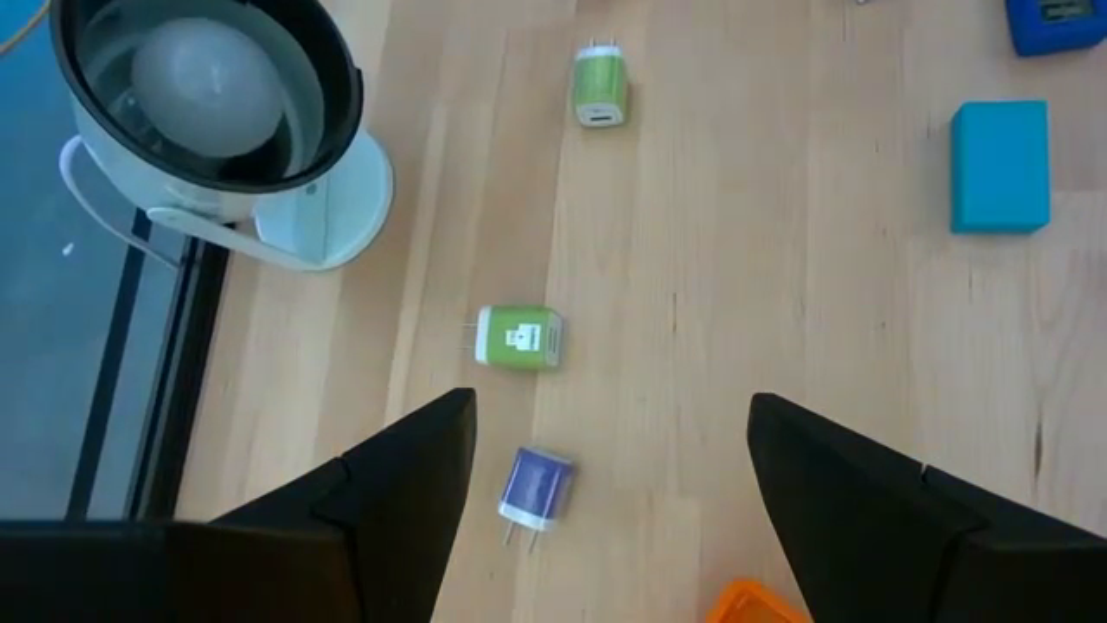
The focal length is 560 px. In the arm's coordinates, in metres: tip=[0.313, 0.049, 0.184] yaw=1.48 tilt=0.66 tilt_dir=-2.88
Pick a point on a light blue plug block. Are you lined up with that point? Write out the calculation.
Light blue plug block: at (1000, 128)
Where the gripper would land if lowered vertically: (677, 449)
Error right in the picture: about 0.161 m
Error up in the picture: about 0.145 m
Picture right, in the arm's axes = (cos(yaw), sin(yaw)) = (cos(1.48), sin(1.48)) = (0.091, 0.996)
Picture up, in the arm's axes = (-sin(yaw), cos(yaw)) = (-0.996, 0.091)
Move = error right * picture right + error up * picture up = 0.161 * (0.091, 0.996) + 0.145 * (-0.996, 0.091) = (-0.130, 0.174) m
Goal = tip + move = (0.313, 0.049) + (-0.130, 0.174) = (0.183, 0.223) m
Length of the move = sqrt((-0.130)^2 + 0.174^2) = 0.217 m
Lined up (within 0.02 m)? 0.217 >= 0.02, so no
